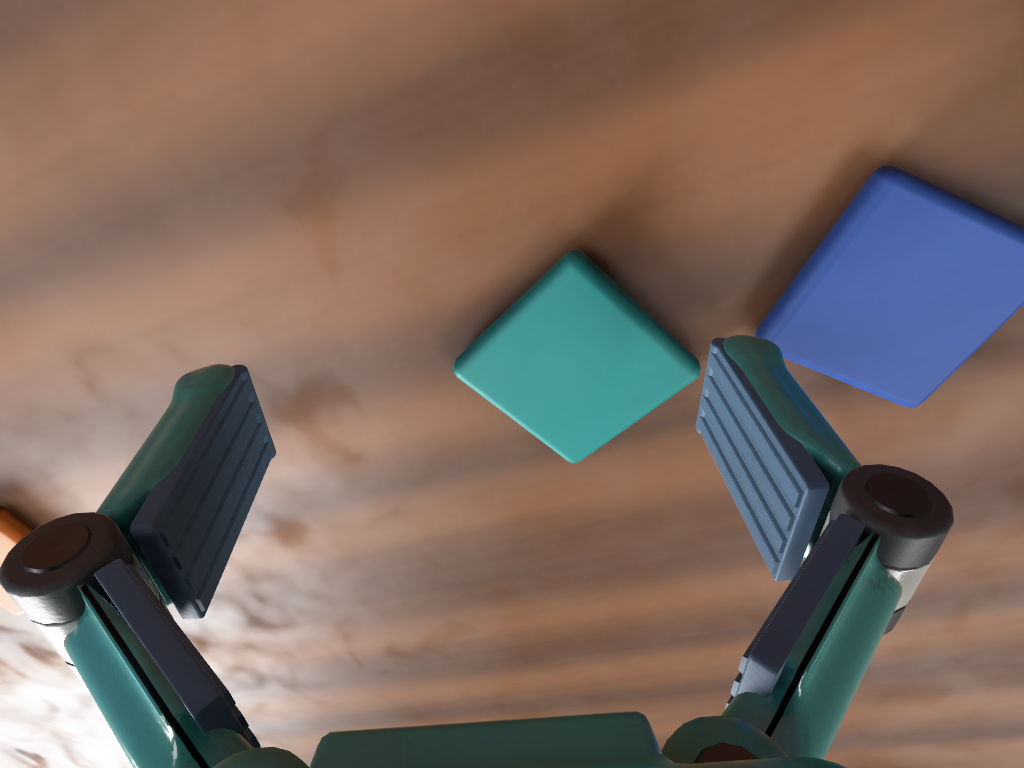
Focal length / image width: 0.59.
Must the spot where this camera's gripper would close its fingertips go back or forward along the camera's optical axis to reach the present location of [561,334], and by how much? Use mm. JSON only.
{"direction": "forward", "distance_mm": 18}

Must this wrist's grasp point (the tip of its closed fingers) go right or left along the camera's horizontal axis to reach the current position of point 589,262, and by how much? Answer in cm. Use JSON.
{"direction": "right", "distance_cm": 2.4}

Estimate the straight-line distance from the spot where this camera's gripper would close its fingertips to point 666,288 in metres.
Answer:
0.054

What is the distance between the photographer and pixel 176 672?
7.3 cm

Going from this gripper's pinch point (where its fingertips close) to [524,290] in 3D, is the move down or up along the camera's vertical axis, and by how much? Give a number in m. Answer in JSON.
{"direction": "up", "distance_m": 0.026}

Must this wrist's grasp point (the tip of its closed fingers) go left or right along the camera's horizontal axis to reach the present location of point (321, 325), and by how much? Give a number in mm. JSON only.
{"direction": "left", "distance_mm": 46}

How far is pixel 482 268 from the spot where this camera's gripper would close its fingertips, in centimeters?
3.6

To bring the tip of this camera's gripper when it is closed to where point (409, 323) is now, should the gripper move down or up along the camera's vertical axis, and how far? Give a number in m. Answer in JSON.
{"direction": "up", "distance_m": 0.019}

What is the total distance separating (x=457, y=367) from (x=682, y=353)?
2.30 inches

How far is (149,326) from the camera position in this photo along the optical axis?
174 mm

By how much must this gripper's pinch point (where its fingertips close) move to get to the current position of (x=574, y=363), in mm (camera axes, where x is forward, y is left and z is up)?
(23, -22, 8)

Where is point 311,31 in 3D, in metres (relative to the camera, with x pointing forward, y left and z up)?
(0.127, 0.041, 0.073)

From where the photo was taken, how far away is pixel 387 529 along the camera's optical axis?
0.216 meters

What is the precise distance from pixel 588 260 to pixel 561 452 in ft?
0.191

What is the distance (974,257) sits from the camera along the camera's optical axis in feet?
0.439

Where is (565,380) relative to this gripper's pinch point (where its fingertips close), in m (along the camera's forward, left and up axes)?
(0.026, -0.020, 0.003)

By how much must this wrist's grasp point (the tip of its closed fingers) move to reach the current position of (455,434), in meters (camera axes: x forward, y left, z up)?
(0.051, 0.011, -0.013)

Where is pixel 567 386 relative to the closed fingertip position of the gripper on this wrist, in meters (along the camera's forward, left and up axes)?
(0.027, -0.021, 0.002)

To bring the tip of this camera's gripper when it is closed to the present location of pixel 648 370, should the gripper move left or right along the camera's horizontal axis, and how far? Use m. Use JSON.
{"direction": "right", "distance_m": 0.041}

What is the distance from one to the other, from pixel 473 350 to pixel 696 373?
0.058 metres
